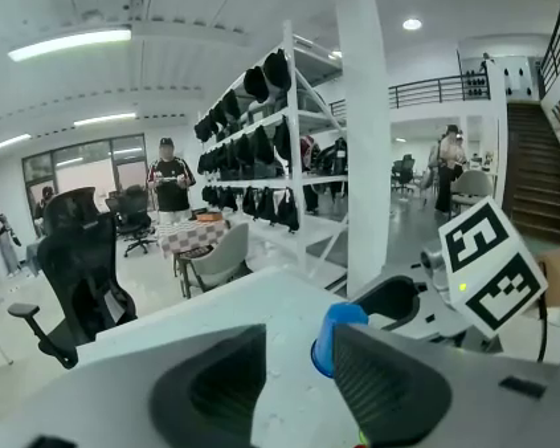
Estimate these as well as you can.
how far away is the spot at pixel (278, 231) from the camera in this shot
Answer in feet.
around 5.2 ft
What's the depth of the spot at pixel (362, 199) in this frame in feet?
around 4.3 ft
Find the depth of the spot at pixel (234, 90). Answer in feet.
around 4.9 ft
